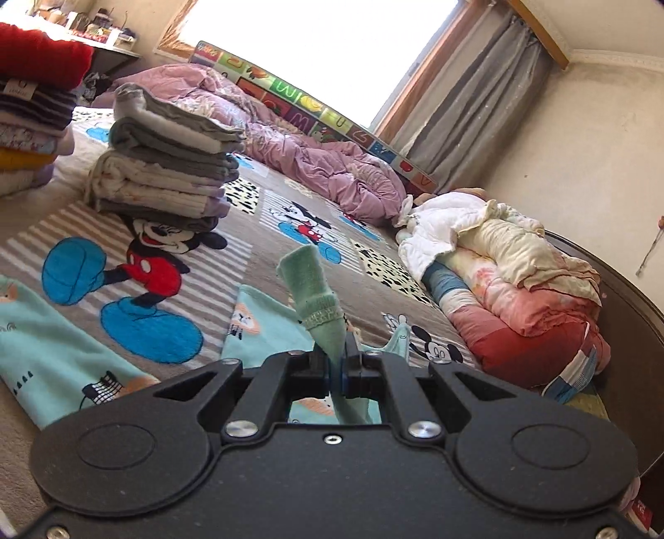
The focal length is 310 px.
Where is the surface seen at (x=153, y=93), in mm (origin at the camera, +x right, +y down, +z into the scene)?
(-840, -812, 1090)

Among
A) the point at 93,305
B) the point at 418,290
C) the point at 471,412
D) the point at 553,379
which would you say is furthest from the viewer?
the point at 418,290

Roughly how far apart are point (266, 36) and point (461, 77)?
118.4 cm

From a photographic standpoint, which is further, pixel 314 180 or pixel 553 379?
pixel 314 180

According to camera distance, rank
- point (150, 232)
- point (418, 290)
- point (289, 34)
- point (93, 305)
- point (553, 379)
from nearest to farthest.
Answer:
point (93, 305)
point (150, 232)
point (553, 379)
point (418, 290)
point (289, 34)

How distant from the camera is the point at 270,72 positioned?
1417mm

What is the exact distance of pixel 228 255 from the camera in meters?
0.48

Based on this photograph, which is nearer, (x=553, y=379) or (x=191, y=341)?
(x=191, y=341)

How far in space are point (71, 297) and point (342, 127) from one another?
5.450 ft

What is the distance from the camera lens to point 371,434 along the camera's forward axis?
6.1 cm

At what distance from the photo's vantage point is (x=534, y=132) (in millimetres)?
1616

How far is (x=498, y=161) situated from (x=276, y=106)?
150.6 centimetres

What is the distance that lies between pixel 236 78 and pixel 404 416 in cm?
179.0

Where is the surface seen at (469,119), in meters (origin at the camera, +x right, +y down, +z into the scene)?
(0.863, -0.940, 1.671)

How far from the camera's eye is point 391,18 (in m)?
1.44

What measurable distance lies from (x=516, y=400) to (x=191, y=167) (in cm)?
49.5

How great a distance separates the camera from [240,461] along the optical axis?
5.1cm

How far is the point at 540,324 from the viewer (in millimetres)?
684

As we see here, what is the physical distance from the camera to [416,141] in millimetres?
1726

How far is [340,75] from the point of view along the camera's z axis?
159.8 cm

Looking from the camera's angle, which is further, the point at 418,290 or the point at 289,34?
the point at 289,34

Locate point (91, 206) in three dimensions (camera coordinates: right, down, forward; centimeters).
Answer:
(-35.8, -9.0, 34.6)

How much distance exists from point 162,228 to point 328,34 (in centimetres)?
168.2
